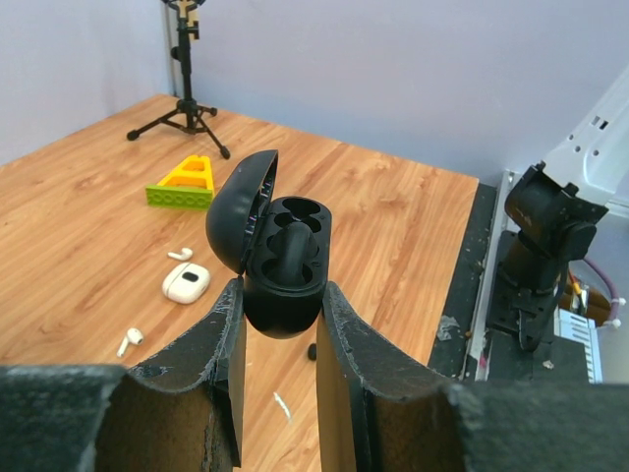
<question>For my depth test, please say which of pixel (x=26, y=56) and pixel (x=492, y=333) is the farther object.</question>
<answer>Pixel (x=26, y=56).</answer>
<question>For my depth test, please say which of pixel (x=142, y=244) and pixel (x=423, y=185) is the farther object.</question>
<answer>Pixel (x=423, y=185).</answer>
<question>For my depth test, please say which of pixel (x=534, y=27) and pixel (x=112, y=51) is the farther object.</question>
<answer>Pixel (x=112, y=51).</answer>
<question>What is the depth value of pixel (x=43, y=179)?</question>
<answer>25.0 in.</answer>
